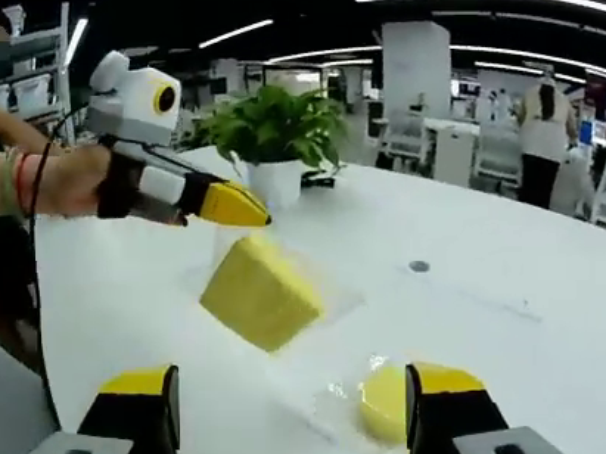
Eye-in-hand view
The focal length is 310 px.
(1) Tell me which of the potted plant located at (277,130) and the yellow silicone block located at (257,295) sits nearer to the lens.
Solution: the yellow silicone block
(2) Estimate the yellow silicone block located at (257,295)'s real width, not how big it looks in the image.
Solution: 0.081 m, roughly.
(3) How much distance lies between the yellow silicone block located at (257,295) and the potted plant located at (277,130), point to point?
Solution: About 0.565 m apart.
